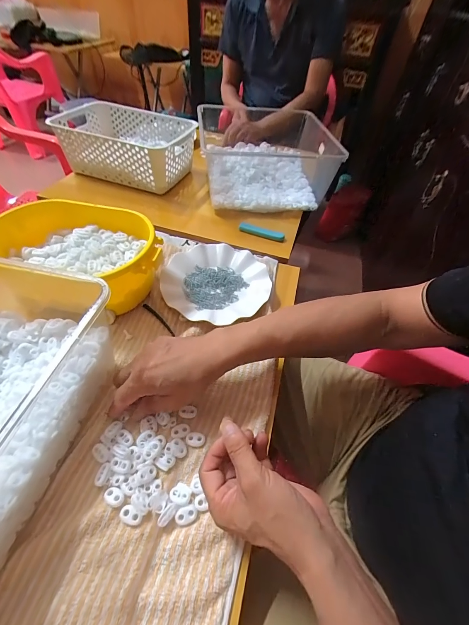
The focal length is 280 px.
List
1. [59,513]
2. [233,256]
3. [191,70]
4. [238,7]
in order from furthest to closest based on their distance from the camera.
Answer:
[191,70]
[238,7]
[233,256]
[59,513]

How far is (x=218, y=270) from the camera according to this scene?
52.0cm

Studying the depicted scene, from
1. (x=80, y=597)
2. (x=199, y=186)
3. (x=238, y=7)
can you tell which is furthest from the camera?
(x=238, y=7)

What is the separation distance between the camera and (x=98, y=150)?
2.120ft

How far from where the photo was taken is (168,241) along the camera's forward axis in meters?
0.569

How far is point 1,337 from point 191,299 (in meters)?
0.253

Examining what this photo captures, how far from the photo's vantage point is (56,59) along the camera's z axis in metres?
1.848

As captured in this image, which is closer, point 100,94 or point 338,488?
point 338,488

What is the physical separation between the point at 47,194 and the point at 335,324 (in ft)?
2.440

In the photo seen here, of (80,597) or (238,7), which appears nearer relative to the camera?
(80,597)

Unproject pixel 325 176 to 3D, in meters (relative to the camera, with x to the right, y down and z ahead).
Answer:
(0.261, -0.389, 0.809)

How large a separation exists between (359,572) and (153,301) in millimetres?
397

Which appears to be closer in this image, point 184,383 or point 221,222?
point 184,383

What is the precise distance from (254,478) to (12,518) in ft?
0.681

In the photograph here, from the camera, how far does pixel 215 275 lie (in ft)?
1.656

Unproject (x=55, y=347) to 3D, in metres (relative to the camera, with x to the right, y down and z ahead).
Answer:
(-0.207, 0.040, 0.327)

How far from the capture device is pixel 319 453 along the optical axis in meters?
0.418

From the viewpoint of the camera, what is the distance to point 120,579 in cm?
25.5

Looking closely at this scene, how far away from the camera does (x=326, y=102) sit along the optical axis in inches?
56.83

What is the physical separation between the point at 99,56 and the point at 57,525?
247.0 cm

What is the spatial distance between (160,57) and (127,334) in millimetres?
1863

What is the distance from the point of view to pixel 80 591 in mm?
249

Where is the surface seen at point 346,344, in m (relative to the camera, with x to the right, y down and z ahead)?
(0.147, 0.042, 0.372)
